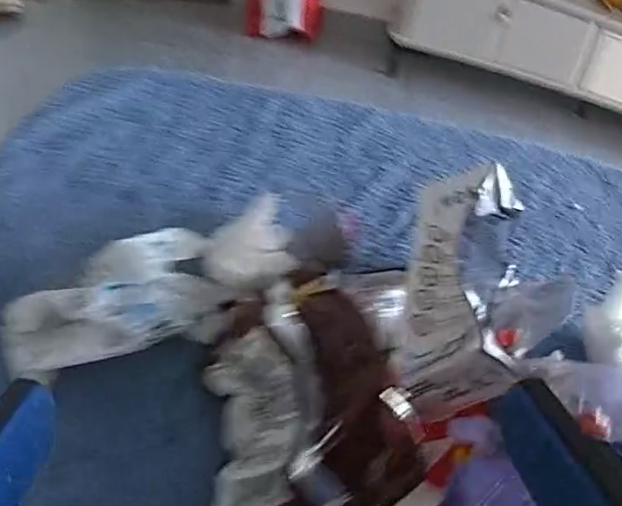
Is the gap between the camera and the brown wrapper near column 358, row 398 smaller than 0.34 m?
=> yes
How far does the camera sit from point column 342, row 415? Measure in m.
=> approximately 0.183 m
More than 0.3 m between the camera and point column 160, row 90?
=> yes
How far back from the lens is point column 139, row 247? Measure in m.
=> approximately 0.257 m
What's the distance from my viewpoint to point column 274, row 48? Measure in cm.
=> approximately 169.3 cm
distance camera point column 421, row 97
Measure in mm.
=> approximately 1577 mm
